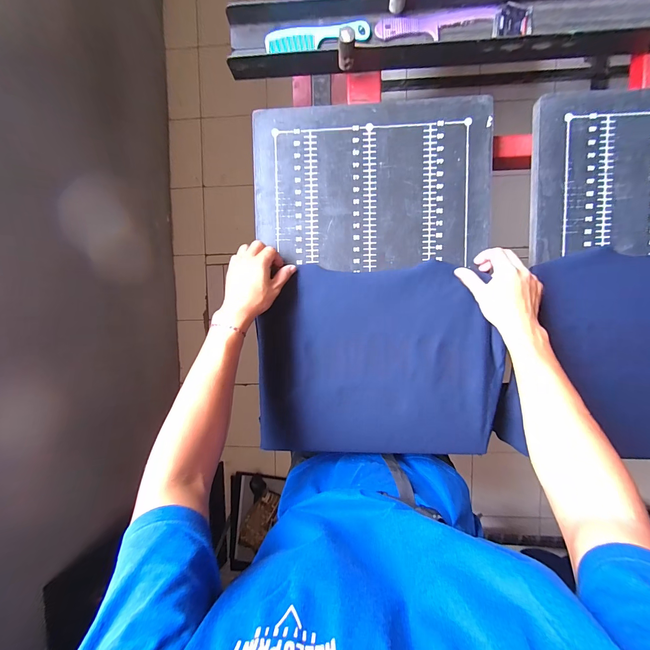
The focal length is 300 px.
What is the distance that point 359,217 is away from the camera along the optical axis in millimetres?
516

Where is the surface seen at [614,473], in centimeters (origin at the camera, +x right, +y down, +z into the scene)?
(31.9, 16.4, 33.2)

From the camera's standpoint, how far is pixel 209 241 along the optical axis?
4.908 ft

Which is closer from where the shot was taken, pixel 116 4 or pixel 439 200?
pixel 439 200

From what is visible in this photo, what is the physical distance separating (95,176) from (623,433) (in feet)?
5.396

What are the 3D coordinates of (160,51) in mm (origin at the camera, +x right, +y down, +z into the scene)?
(-762, -1264, 1394)

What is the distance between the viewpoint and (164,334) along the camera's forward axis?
1.506 metres

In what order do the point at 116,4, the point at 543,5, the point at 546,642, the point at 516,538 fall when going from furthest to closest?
the point at 516,538 > the point at 116,4 > the point at 543,5 > the point at 546,642

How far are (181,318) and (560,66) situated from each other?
6.721 feet

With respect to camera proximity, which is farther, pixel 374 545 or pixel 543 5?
pixel 543 5

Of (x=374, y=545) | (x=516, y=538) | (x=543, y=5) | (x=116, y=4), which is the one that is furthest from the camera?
(x=516, y=538)

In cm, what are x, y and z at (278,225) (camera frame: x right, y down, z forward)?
(-8.3, -17.7, 53.5)

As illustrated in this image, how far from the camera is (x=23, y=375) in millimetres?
794

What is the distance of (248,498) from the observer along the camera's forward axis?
4.921 feet

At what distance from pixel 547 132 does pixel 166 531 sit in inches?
29.33

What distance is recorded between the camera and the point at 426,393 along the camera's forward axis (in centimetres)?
53.2

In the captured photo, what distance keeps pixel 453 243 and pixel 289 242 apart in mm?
280

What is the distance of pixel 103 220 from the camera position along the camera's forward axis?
114.7 cm

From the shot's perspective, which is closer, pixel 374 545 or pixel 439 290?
pixel 374 545

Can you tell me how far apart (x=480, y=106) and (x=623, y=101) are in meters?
0.223

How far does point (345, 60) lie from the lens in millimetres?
478

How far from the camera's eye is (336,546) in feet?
1.049

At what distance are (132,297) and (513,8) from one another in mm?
1451
